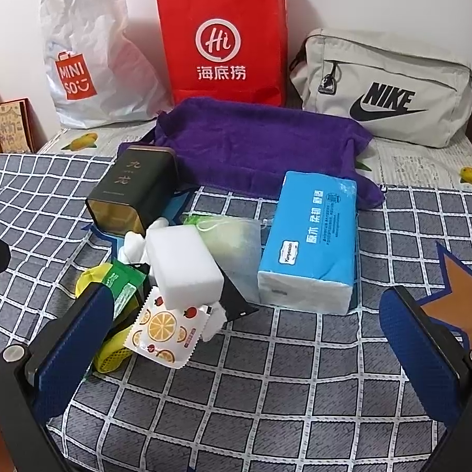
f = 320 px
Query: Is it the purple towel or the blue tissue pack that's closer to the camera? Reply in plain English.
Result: I'd say the blue tissue pack.
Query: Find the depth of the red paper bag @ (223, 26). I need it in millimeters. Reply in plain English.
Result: 523 millimetres or so.
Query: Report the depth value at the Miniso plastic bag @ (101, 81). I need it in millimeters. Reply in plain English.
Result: Its depth is about 536 millimetres.
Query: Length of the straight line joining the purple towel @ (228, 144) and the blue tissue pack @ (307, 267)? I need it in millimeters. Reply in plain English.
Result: It's about 316 millimetres.
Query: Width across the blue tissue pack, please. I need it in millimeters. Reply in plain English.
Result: Looks like 85 millimetres.
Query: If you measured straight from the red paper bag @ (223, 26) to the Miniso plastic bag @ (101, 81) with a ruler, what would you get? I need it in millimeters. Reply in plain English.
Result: About 248 millimetres apart.
